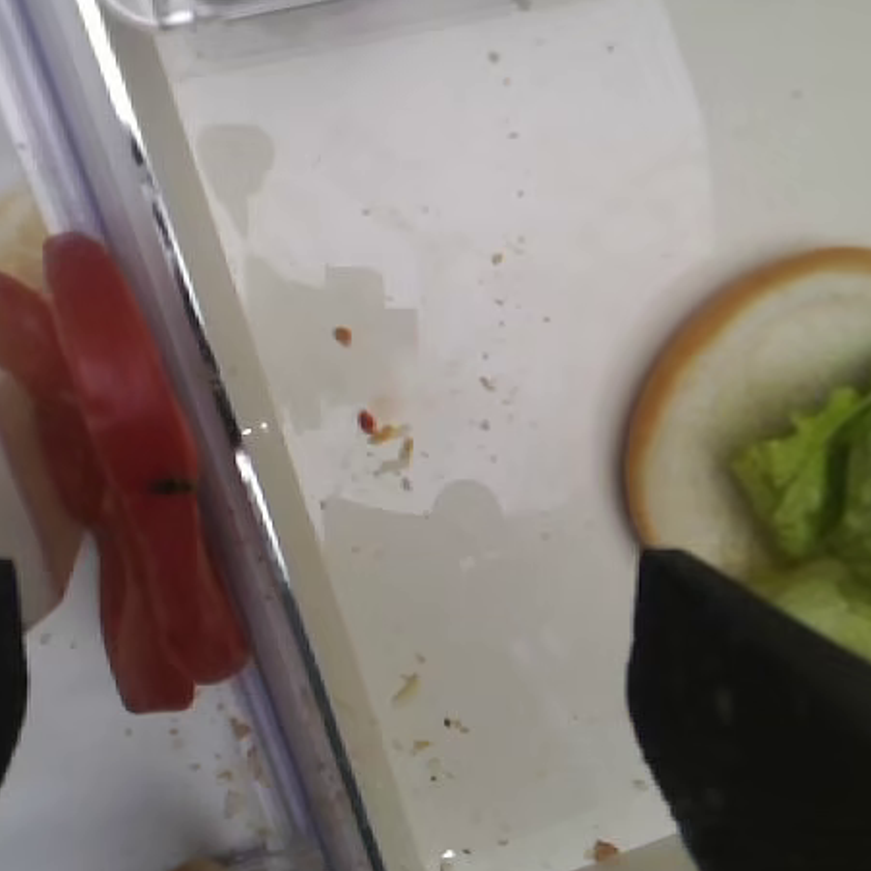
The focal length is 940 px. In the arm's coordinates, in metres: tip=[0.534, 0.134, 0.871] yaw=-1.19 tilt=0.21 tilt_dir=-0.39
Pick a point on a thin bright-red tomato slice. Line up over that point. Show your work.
Thin bright-red tomato slice: pixel (141, 439)
Spot straight below the gripper: (262, 441)
Gap right in the image ~ -0.024 m
Gap up in the image ~ 0.014 m
Image right, in the arm's axes = (cos(yaw), sin(yaw)) = (cos(-1.19), sin(-1.19)) = (0.372, -0.928)
Image up, in the arm's axes = (-sin(yaw), cos(yaw)) = (0.928, 0.372)
Move = gap right * image right + gap up * image up = -0.024 * (0.372, -0.928) + 0.014 * (0.928, 0.372) = (0.004, 0.027) m
Goal = tip + move = (0.534, 0.134) + (0.004, 0.027) = (0.538, 0.161) m
Distance to move = sqrt(0.004**2 + 0.027**2) = 0.027 m
Already lined up (within 0.02 m)? 0.027 >= 0.02, so no
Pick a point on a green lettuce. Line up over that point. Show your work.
Green lettuce: pixel (842, 491)
Spot straight below the gripper: (262, 441)
Gap right in the image ~ 0.117 m
Gap up in the image ~ -0.008 m
Image right, in the arm's axes = (cos(yaw), sin(yaw)) = (cos(-1.19), sin(-1.19)) = (0.372, -0.928)
Image up, in the arm's axes = (-sin(yaw), cos(yaw)) = (0.928, 0.372)
Move = gap right * image right + gap up * image up = 0.117 * (0.372, -0.928) + (-0.008) * (0.928, 0.372) = (0.036, -0.112) m
Goal = tip + move = (0.534, 0.134) + (0.036, -0.112) = (0.570, 0.022) m
Distance to move = sqrt(0.036**2 + (-0.112)**2) = 0.118 m
Already lined up (within 0.02 m)? 0.118 >= 0.02, so no
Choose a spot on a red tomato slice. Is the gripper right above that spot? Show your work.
Red tomato slice: pixel (18, 317)
Spot straight below the gripper: (262, 441)
Gap right in the image ~ -0.044 m
Gap up in the image ~ 0.032 m
Image right, in the arm's axes = (cos(yaw), sin(yaw)) = (cos(-1.19), sin(-1.19)) = (0.372, -0.928)
Image up, in the arm's axes = (-sin(yaw), cos(yaw)) = (0.928, 0.372)
Move = gap right * image right + gap up * image up = -0.044 * (0.372, -0.928) + 0.032 * (0.928, 0.372) = (0.013, 0.053) m
Goal = tip + move = (0.534, 0.134) + (0.013, 0.053) = (0.547, 0.187) m
Distance to move = sqrt(0.013**2 + 0.053**2) = 0.055 m
Lined up (within 0.02 m)? 0.055 >= 0.02, so no
